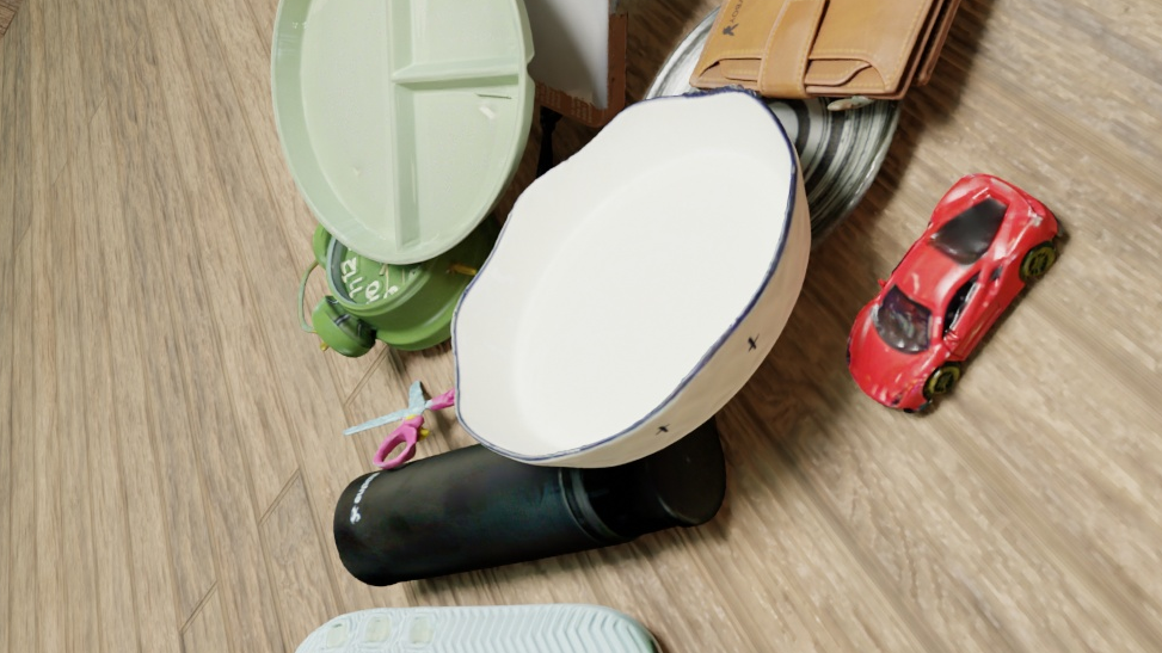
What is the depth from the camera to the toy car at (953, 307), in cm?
45.6
